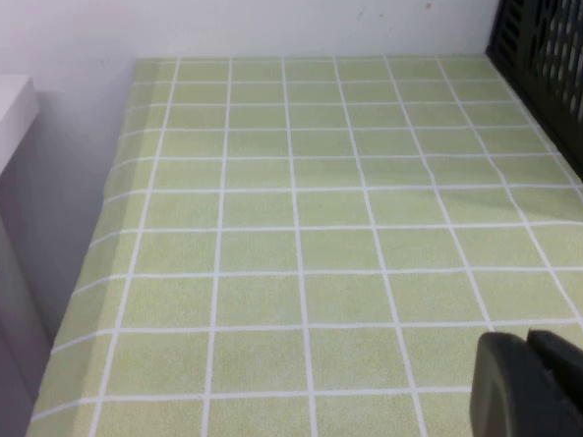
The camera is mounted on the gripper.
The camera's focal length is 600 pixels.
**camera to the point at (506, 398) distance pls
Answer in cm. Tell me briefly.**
The estimated depth of the point at (506, 398) from the camera is 9.1 cm.

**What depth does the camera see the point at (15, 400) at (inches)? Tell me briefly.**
From where the picture was taken, the point at (15, 400) is about 27.8 in away.

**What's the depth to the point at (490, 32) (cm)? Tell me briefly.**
The estimated depth of the point at (490, 32) from the camera is 56.0 cm.

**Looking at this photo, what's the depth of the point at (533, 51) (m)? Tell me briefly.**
The z-distance from the camera to the point at (533, 51) is 0.482 m.

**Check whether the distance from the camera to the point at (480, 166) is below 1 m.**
yes

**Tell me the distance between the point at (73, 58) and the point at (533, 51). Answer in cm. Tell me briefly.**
distance from the point at (73, 58) to the point at (533, 51) is roughly 39.2 cm

